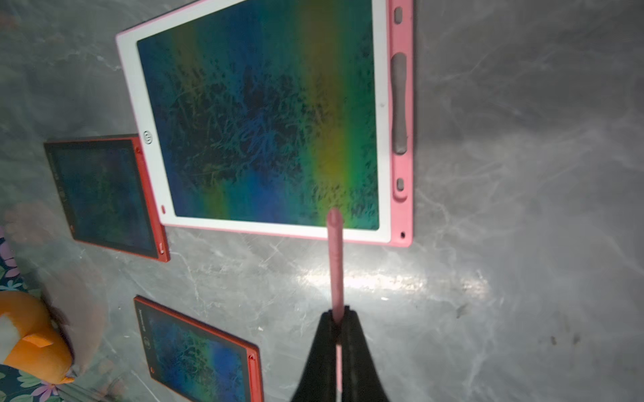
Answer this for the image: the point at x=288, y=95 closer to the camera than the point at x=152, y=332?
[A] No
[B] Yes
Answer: [B] Yes
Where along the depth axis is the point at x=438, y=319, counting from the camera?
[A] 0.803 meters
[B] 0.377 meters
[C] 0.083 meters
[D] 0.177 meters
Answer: [D] 0.177 meters
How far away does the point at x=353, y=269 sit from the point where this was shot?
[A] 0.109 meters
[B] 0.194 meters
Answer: [B] 0.194 meters
